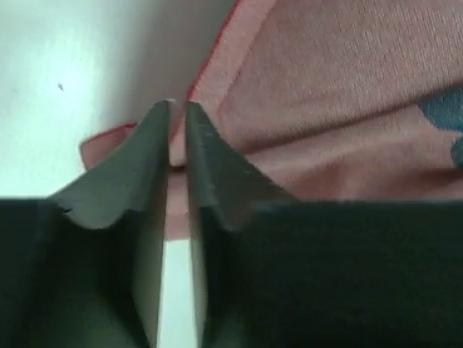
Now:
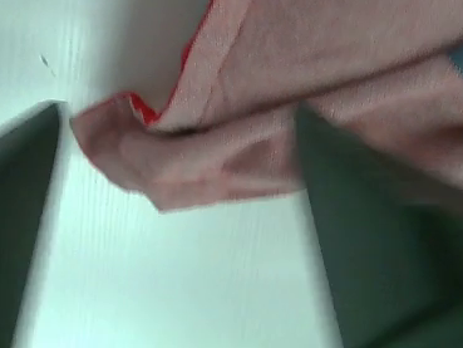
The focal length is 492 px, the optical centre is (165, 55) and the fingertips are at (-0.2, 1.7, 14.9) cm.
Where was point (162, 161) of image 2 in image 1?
[170, 193]
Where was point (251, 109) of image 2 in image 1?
[246, 148]
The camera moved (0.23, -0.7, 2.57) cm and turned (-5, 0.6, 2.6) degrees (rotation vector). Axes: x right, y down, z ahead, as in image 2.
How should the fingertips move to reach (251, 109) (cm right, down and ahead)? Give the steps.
In image 1: (246, 148)
Lens distortion: small
With the camera's turn undone = (246, 148) rotated by (5, -0.6, -2.6) degrees = (243, 100)
Disparity in y = 100 - 109 = -9 px, too small to triangulate
Depth by eye ≈ 34.1 cm
Right of the camera = (x - centre x) · depth / focal length = (251 - 165) · 34.1 / 492 = 6.0 cm
Down from the camera = (y - centre y) · depth / focal length = (109 - 55) · 34.1 / 492 = 3.7 cm
From the fingertips = (right, down, depth) - fingertips = (6.0, 3.7, 34.1) - (-0.2, 1.7, 14.9) = (6.2, 2.0, 19.2) cm
Between the fingers? no
